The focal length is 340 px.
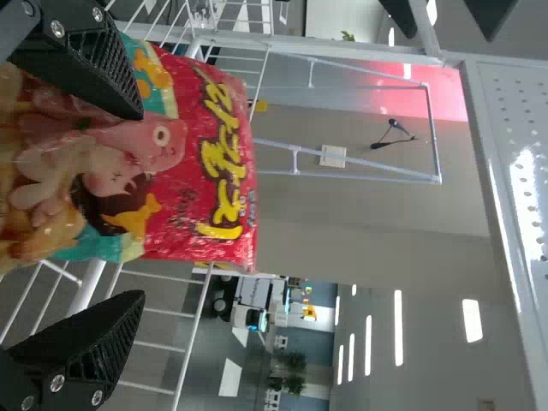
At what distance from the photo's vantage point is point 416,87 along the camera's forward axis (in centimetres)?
162.8

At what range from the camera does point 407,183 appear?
1.52 metres

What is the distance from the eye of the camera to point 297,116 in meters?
1.77

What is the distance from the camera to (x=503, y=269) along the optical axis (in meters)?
0.28

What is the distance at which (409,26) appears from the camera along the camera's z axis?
58.39 inches

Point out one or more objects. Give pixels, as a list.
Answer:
- bag [185,163]

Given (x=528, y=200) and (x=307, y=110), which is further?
(x=307, y=110)

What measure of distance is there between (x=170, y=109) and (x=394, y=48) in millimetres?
337

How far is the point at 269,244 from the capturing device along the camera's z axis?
1709 millimetres

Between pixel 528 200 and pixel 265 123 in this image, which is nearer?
pixel 528 200

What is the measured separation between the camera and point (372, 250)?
1604 mm

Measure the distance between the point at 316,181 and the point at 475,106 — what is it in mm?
1177

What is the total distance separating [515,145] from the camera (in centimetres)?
34.4

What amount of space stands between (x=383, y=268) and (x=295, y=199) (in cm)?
65.3

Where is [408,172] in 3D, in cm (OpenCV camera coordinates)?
(49.5, -11.7, 127.4)

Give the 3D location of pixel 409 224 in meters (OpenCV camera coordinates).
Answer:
(0.552, 0.090, 1.410)

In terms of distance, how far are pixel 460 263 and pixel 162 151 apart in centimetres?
170.9

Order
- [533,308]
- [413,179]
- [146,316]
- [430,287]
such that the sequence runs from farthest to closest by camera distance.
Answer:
1. [430,287]
2. [413,179]
3. [146,316]
4. [533,308]
